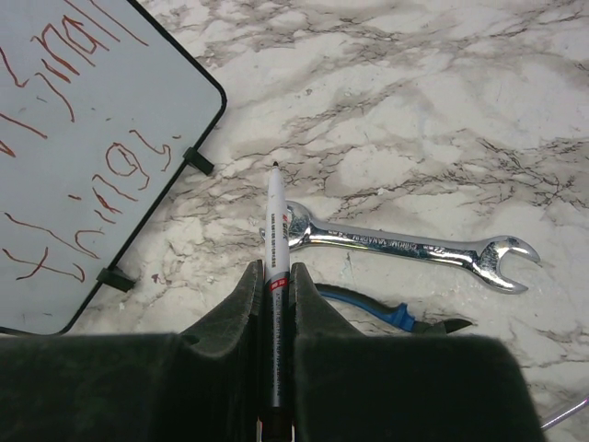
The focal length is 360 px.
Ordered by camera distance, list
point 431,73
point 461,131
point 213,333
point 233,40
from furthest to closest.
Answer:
point 233,40 > point 431,73 > point 461,131 > point 213,333

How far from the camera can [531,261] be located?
271mm

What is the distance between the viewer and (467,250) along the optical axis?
0.284m

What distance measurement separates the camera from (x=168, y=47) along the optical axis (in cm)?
31.5

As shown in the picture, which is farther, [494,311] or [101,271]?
[101,271]

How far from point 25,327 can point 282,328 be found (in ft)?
1.063

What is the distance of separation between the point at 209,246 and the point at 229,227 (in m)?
0.027

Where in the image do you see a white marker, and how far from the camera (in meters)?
(275, 230), 0.154 meters

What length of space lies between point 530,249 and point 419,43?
0.219 meters

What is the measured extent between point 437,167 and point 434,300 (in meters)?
0.114

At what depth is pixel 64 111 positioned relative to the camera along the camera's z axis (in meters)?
0.284

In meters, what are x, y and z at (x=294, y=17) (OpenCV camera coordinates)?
(-0.004, -0.232, 0.404)

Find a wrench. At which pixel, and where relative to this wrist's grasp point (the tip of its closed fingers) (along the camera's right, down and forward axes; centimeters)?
(396, 241), offset (8.8, -0.4, 15.3)

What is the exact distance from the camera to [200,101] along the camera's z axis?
13.78 inches

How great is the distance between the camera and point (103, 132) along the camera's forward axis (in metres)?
0.307

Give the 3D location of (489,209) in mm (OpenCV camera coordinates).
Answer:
(156, -12, 291)

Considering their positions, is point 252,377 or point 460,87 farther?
point 460,87

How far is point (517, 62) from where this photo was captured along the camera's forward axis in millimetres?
319

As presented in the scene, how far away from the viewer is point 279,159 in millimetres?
358
